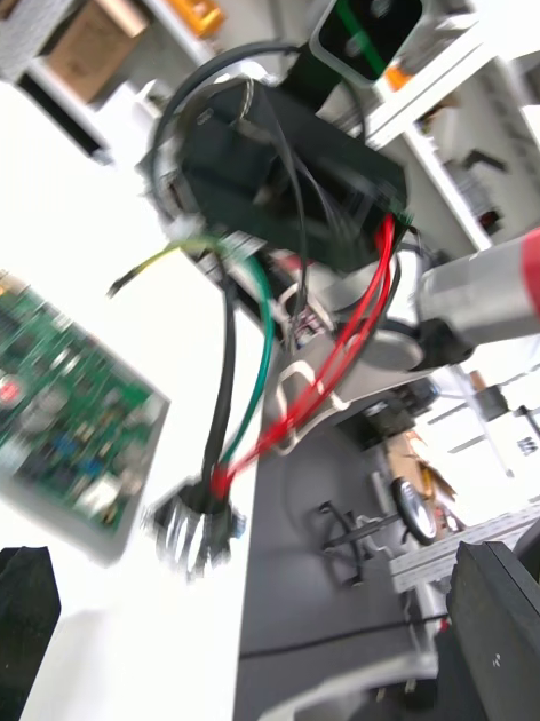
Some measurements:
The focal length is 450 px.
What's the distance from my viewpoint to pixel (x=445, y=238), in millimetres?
Estimated at 3021 millimeters.
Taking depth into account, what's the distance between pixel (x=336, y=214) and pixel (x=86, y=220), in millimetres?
~621 millimeters
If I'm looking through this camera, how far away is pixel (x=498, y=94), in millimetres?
2468 millimeters from the camera.
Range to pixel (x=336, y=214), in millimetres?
232 millimeters from the camera.
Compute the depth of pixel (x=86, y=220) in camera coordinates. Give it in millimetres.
I'd say 730 millimeters.
